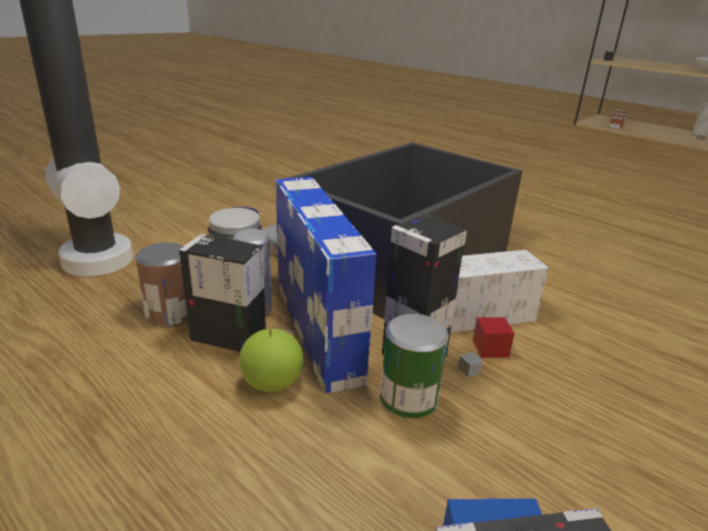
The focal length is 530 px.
please estimate depth for the cube located at 492,336
(Unit: cm)
74.1 cm
How distant is the can located at 413,365 from the spot at 138,226, in cm?
75.2 cm
What is the distance between the camera and the box located at 424,270, in cm?
64.5 cm
What's the distance to the spot at 44,90 from the camera position, in cm?
78.8 cm
Does the camera see the spot at 485,214 at a greater distance than the can located at 413,365?
yes
Work out how far the spot at 44,90 is from the box located at 424,270. (Unit: cm)
62.9 cm
Compared with the spot at 589,529, is the spot at 519,268 closer to the camera?
no
Determine the distance from the spot at 189,189 to the cube located at 492,336. (Unit: cm)
88.0 cm
